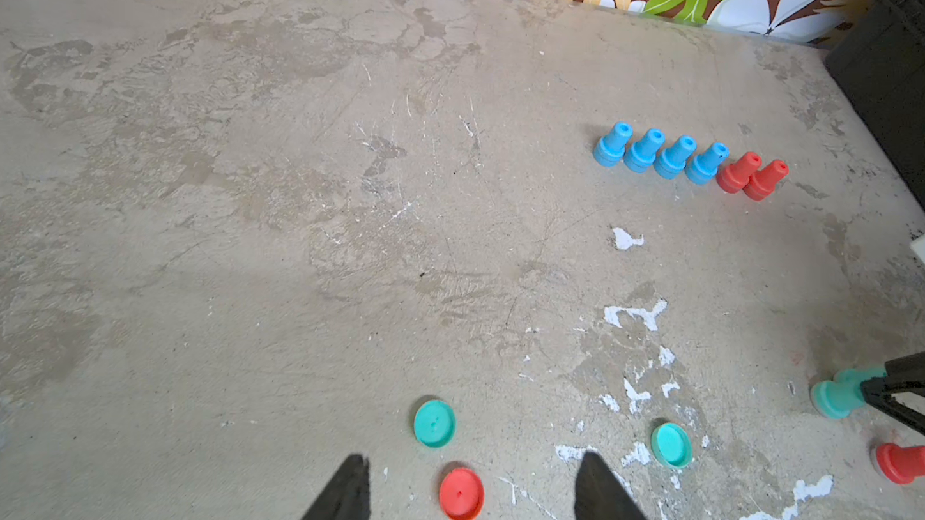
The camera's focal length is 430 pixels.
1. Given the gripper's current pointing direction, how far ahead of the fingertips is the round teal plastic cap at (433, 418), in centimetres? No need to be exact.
~13 centimetres
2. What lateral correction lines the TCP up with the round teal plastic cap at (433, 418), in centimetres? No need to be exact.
Left: 3 centimetres
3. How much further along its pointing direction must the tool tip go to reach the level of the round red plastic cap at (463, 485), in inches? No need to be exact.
~4 inches
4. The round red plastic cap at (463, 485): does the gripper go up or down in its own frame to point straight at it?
Down
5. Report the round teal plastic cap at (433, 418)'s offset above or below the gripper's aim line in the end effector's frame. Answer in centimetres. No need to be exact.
Down: 13 centimetres
